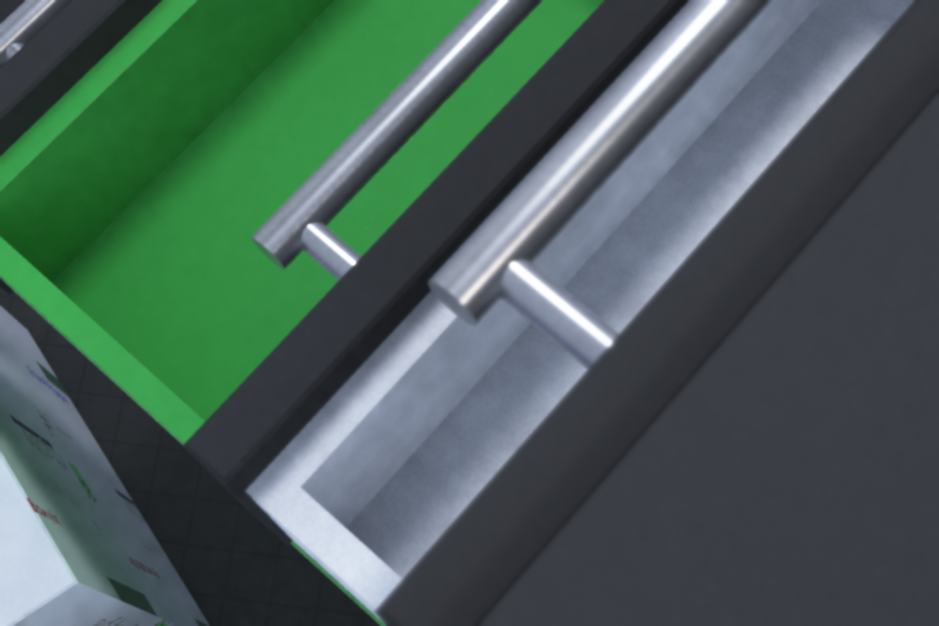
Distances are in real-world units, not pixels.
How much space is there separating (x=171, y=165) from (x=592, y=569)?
343 mm

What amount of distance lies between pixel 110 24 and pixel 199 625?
0.913 feet

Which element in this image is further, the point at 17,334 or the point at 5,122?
the point at 17,334

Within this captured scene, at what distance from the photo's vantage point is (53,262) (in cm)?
47.6

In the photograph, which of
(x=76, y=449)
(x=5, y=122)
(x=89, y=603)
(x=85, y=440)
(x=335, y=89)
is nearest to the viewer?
(x=5, y=122)

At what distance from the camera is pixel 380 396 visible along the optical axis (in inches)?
12.10

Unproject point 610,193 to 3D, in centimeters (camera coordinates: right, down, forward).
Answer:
(3.4, -2.9, 35.3)

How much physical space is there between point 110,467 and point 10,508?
21.9 centimetres

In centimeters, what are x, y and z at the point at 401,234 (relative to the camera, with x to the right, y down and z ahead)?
(-1.4, -1.6, 30.2)

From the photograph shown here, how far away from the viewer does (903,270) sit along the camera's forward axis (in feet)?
0.634

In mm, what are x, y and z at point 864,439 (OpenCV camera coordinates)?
(50, 16, 187)

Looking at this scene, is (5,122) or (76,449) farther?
(76,449)

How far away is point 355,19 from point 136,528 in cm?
23.8

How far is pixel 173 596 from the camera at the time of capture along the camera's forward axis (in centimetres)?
59.0

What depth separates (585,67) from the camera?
1.023 ft

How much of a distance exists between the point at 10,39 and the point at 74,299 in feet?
0.280

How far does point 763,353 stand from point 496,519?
0.041 m

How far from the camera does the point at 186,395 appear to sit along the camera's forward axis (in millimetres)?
471

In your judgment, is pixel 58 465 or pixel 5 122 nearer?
pixel 5 122

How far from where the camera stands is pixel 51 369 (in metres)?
0.672

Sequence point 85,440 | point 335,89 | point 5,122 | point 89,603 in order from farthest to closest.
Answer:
point 85,440
point 335,89
point 89,603
point 5,122

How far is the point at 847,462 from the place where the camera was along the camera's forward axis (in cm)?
18.6

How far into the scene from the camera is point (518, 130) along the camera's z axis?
0.308 m
